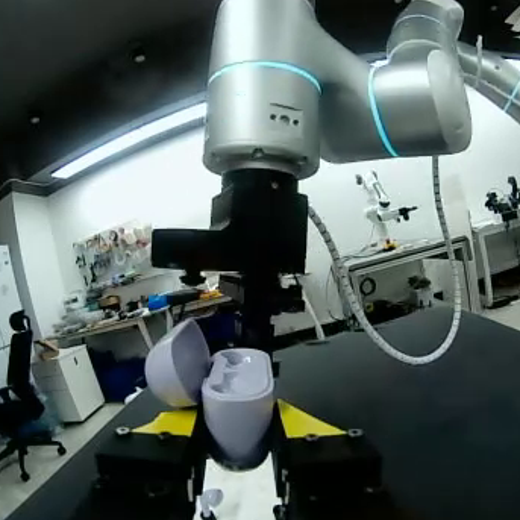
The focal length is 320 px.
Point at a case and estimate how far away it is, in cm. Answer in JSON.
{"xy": [237, 411], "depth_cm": 9.7}
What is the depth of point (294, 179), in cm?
23.4
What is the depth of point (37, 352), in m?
2.359
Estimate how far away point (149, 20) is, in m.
2.036
